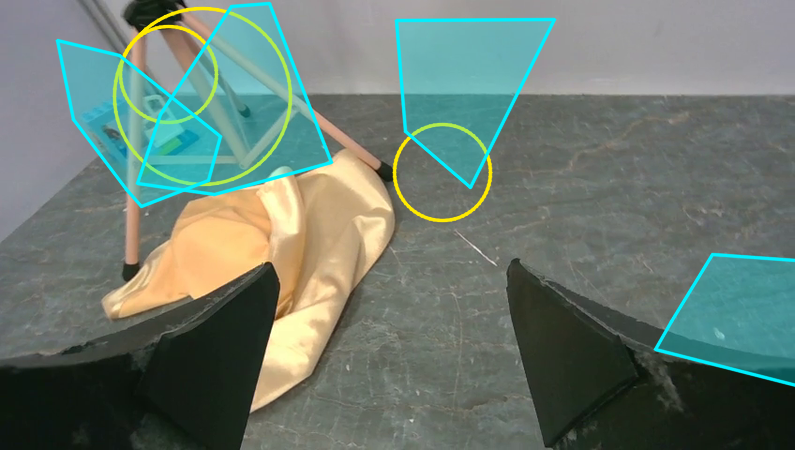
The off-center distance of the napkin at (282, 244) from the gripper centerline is 123mm to the left.
